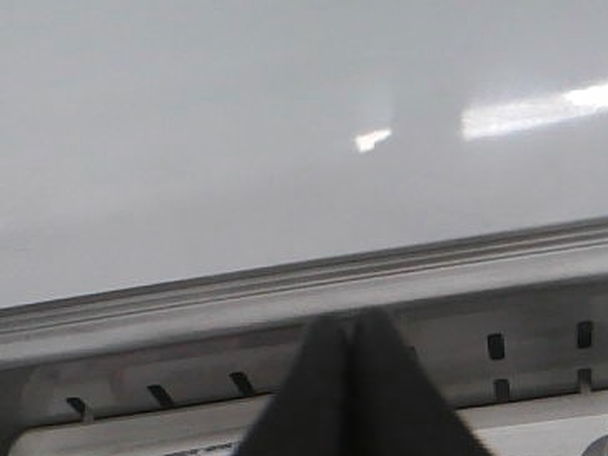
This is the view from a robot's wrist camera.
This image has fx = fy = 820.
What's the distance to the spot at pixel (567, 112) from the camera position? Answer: Approx. 24.0 cm
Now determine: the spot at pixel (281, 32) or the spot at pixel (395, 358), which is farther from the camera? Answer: The spot at pixel (281, 32)
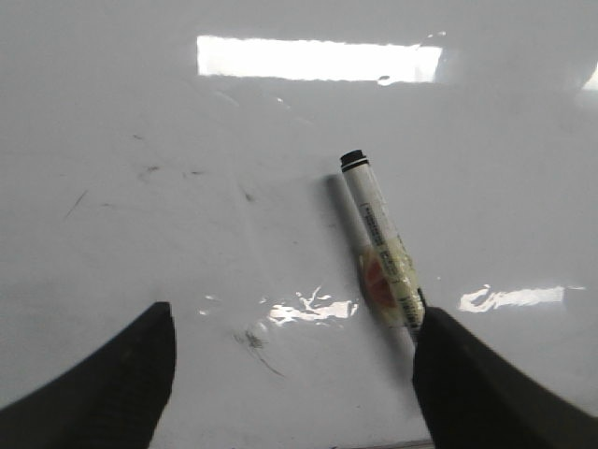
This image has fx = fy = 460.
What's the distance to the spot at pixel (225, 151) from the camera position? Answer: Approx. 25.4 cm
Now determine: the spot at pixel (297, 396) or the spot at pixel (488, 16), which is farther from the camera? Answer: The spot at pixel (488, 16)
